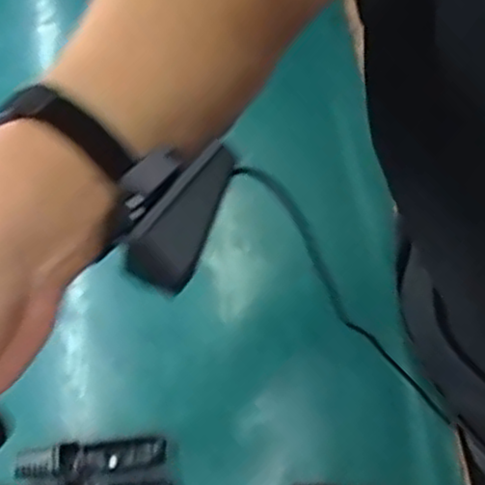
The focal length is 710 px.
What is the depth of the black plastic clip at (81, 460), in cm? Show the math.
Opposite edges: (14, 463), (166, 452)
Real size ≈ 12.6 cm
Size in pixels = √((166 - 14)² + (463 - 452)²) = 152 px
Depth = focal length × real size / size in pixels = 710 × 12.6 / 152 = 58.9 cm
